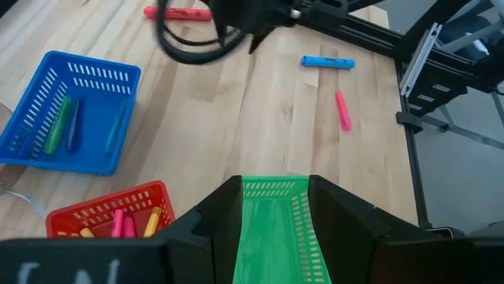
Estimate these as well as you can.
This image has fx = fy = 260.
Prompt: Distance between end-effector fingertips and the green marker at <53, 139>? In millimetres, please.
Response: 339 millimetres.

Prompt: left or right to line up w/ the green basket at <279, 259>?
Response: Right.

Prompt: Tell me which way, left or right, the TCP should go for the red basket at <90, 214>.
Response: Left.

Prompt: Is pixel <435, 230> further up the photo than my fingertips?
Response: No.

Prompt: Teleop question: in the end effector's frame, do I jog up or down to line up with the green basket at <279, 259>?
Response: Down.

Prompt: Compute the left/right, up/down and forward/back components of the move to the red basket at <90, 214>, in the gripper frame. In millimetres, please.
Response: 190 millimetres to the left; 111 millimetres down; 136 millimetres forward.

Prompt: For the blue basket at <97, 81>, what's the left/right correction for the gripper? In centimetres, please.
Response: 23.5 centimetres to the left.

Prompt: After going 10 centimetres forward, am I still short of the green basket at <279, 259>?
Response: Yes.

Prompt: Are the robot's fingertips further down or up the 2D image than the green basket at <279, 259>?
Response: Up.

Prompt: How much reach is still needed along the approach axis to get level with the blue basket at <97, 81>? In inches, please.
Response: 10.7 inches.

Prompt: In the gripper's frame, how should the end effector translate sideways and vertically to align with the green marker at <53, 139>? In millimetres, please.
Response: 266 millimetres to the left; 48 millimetres down.

